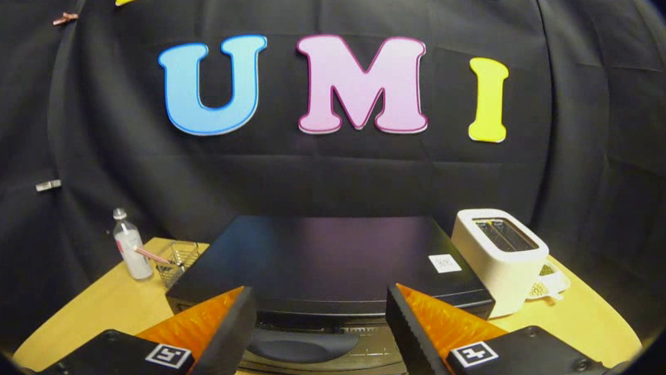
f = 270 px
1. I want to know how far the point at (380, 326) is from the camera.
207 millimeters
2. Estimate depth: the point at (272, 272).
265 millimeters
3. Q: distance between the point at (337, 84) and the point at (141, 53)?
616 millimeters
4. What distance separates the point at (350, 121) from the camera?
701 millimeters
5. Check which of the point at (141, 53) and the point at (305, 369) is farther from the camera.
The point at (141, 53)
